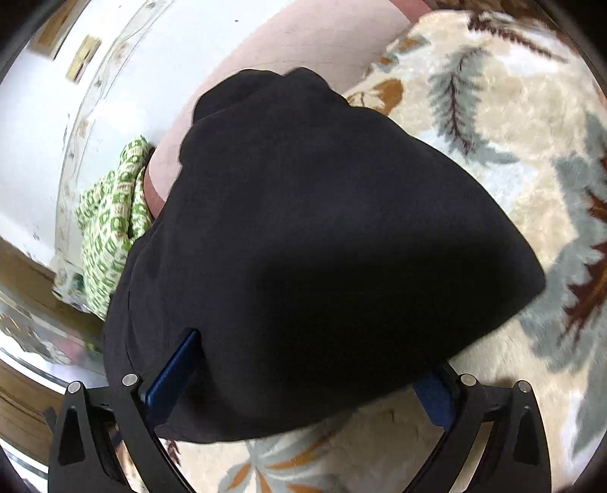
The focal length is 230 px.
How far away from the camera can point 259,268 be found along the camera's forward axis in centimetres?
8.8

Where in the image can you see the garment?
[303,235]

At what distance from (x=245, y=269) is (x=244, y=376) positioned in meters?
0.044

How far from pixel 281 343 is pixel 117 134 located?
0.843 metres

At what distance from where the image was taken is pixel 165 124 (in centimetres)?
53.3

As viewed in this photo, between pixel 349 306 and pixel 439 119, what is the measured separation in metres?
0.172

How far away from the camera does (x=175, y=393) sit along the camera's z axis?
7.3cm

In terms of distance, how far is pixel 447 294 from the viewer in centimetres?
7.1

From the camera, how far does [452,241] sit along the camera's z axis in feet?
0.231

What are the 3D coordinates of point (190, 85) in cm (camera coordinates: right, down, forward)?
(-31.1, -50.1, 46.8)

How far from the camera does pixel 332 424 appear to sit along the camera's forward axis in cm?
11.5

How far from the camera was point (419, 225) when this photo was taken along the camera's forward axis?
0.241 ft

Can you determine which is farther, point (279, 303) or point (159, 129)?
point (159, 129)

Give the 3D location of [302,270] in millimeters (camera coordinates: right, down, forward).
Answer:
(1, 3, 82)

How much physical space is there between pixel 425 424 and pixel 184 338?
0.125 m

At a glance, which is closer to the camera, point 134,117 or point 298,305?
point 298,305

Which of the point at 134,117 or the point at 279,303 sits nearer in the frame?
the point at 279,303

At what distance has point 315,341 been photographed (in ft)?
0.266
